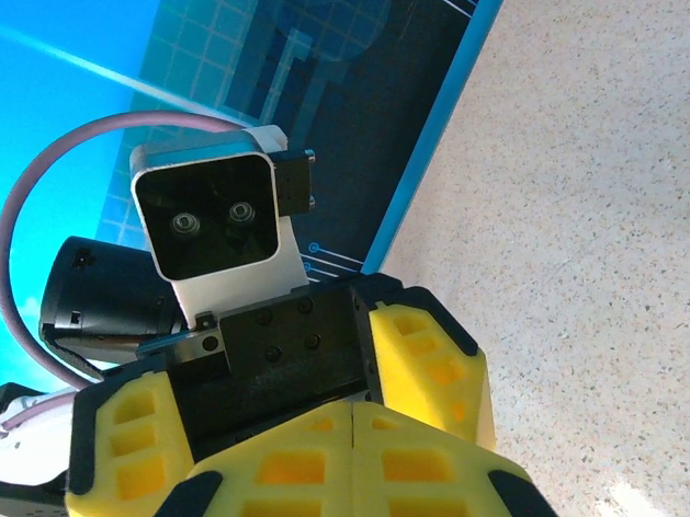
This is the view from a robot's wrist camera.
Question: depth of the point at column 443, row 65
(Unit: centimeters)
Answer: 69.0 centimeters

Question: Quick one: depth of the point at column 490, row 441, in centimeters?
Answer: 11.8 centimeters

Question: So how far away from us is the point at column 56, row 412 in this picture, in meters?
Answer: 0.332 meters

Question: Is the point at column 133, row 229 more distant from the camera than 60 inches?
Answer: No

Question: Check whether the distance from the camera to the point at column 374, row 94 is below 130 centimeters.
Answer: Yes

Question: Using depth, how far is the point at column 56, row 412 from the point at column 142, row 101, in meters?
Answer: 0.417 meters

